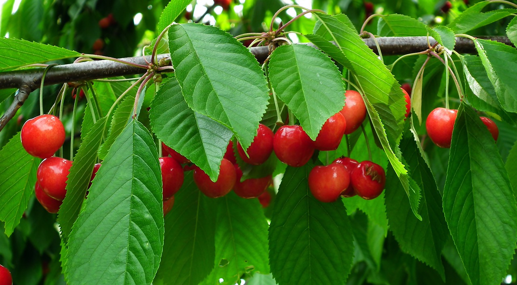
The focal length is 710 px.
- What's the distance to the red cherry near x=43, y=136 from the camera position?
[A] 1194 mm [B] 2203 mm [C] 647 mm [D] 351 mm
- D
- how far away is the drooping leaf near x=80, y=178 from the camera in this shot
[A] 347 mm [B] 185 mm
- A
- how about point x=54, y=189, is it farther than 600 mm from the camera
[A] Yes [B] No
- B
- Is point x=205, y=220 or point x=467, y=175 the nearer one?
[A] point x=205, y=220 [B] point x=467, y=175
- B
- camera to the green leaf near x=219, y=77 distance pls
[A] 315 mm [B] 152 mm
- A
